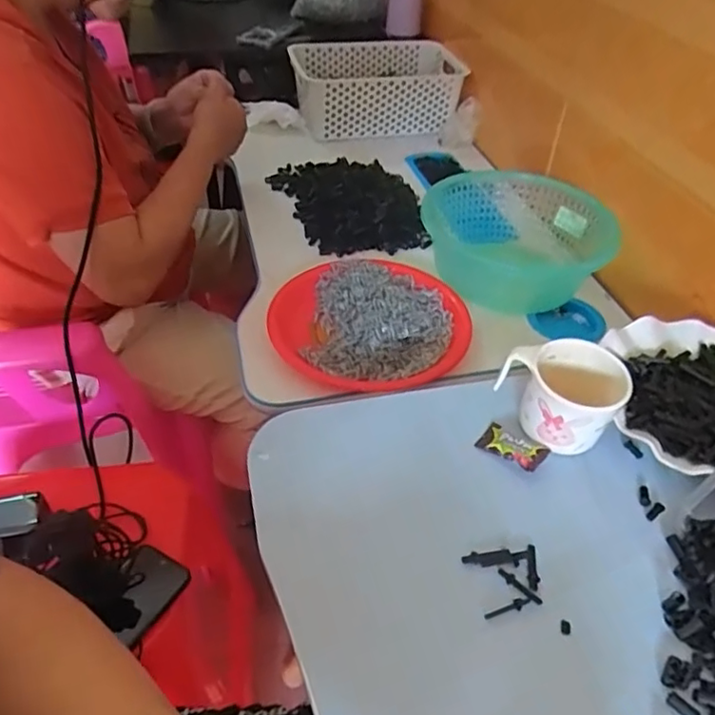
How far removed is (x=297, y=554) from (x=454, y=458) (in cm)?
14.9

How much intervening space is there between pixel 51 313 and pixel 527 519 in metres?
0.70

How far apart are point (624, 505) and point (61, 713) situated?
40.1cm

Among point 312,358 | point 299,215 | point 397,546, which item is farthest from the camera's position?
point 299,215

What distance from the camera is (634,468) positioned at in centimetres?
49.1

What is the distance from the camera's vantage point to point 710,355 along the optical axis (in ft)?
1.90

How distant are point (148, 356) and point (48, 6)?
1.969ft

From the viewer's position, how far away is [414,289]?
75.4 cm

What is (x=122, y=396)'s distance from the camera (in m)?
0.90

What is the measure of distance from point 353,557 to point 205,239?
0.80 m

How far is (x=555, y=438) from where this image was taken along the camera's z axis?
18.85 inches

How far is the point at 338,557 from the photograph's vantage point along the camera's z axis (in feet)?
1.43

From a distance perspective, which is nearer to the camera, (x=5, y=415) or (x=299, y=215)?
(x=299, y=215)

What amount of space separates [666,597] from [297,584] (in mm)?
261

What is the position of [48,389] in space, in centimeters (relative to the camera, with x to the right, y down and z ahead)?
(-49.7, 5.1, 95.3)

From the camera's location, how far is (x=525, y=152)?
1023mm

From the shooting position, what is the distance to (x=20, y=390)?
0.98m

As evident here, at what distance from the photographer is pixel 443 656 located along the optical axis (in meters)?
0.39

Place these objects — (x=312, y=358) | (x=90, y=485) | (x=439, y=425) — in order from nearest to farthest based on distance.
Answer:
(x=439, y=425) < (x=312, y=358) < (x=90, y=485)

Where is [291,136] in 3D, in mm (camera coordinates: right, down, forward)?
(-125, -419, 1124)

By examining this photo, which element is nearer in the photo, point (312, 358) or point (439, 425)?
point (439, 425)

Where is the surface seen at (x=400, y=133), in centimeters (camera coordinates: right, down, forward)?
(8.2, -42.5, 112.5)

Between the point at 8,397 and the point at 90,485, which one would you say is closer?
the point at 90,485
